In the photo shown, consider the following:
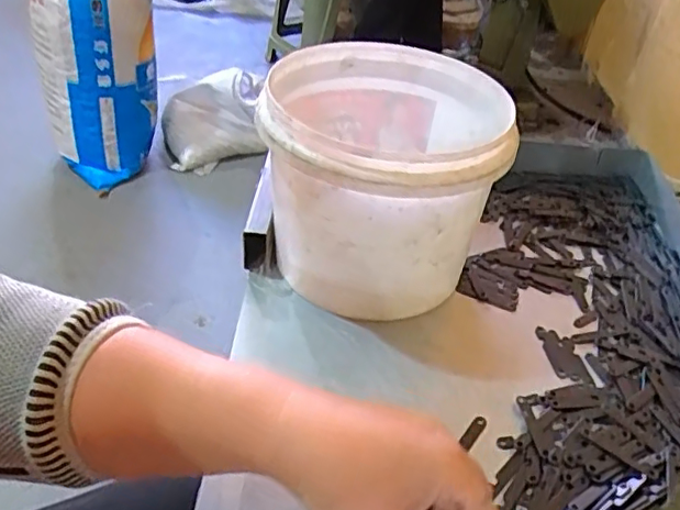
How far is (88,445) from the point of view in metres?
0.320

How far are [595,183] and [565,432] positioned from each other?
0.337 metres

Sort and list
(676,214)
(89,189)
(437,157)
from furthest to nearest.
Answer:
(89,189) → (676,214) → (437,157)

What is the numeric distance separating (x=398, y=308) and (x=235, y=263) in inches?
55.59

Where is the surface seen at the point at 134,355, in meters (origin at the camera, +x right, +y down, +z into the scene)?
(-0.101, 0.050, 0.322)

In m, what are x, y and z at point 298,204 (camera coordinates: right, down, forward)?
(-0.030, -0.036, 0.460)

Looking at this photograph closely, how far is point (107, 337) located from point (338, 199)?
6.73 inches

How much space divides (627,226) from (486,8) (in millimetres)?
2350

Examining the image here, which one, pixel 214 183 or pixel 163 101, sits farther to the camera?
pixel 163 101

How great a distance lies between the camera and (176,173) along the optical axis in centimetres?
204.3

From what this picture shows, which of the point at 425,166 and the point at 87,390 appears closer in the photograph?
the point at 87,390

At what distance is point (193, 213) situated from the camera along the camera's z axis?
1954 mm

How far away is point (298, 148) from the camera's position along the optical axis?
1.403 feet

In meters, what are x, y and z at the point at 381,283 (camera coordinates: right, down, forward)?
(0.031, 0.021, 0.475)

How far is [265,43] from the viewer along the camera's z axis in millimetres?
2792

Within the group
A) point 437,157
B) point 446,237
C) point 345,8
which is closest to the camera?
point 437,157

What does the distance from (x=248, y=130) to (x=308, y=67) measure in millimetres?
1571

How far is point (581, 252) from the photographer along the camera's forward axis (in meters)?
0.588

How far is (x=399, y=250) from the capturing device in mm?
450

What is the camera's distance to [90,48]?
1742 mm

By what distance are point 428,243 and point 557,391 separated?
0.144 m

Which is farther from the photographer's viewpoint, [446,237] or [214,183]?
[214,183]

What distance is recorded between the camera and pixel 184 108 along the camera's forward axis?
7.113 ft
